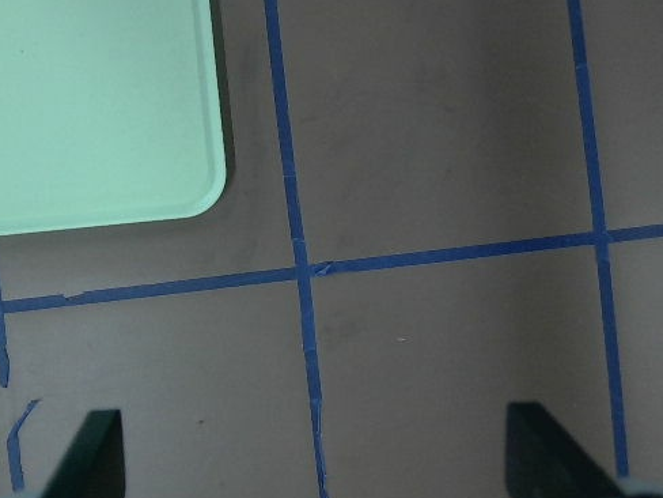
- tool tip to the tray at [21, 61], distance please
Answer in centimeters. No need to be exact.
- 42 centimetres
